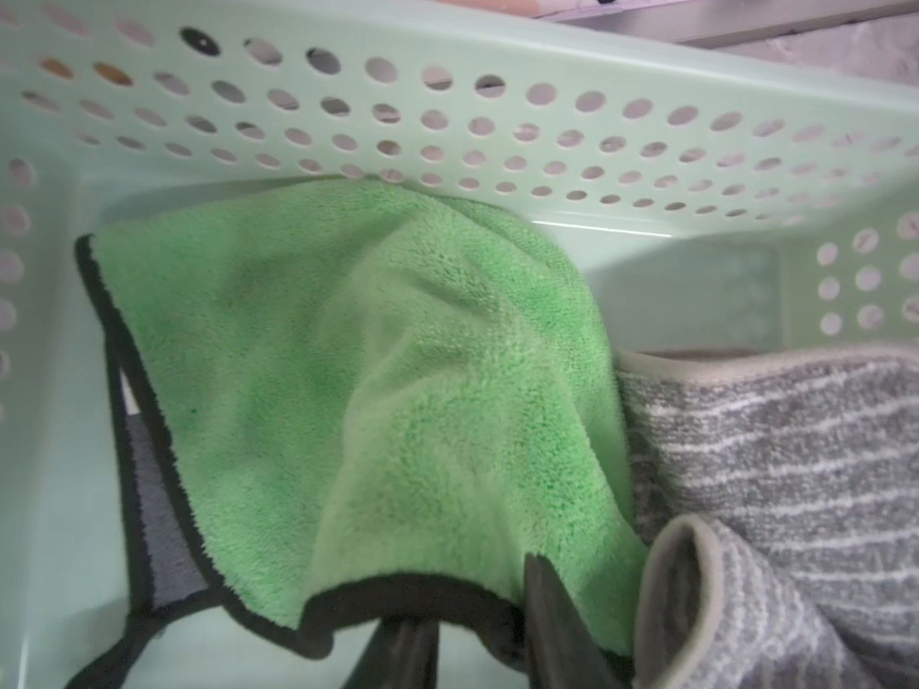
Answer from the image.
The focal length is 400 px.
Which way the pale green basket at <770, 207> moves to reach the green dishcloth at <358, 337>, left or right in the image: left.
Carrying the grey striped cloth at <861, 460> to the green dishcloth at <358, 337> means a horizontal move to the left in the frame.
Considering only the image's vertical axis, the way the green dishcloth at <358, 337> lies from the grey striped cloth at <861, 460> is up.
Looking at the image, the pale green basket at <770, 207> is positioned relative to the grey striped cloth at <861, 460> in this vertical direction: up.
